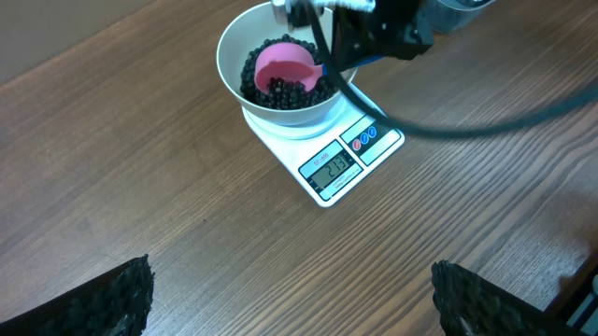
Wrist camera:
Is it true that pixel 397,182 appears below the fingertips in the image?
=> No.
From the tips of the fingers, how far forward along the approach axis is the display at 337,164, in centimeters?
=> Close to 28.3 centimeters.
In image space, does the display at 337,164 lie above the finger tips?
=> Yes.
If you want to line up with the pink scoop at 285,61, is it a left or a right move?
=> I'd say left.
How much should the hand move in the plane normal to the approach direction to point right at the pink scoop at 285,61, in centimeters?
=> It's 1.7 centimeters left and 3.0 centimeters up.
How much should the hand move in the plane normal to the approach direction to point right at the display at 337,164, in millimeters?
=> Move 48 millimeters right and 95 millimeters down.
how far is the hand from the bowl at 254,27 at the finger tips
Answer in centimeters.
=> Around 36.8 centimeters to the bowl at 254,27.
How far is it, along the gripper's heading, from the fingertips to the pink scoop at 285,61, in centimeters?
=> 30.2 centimeters or so.
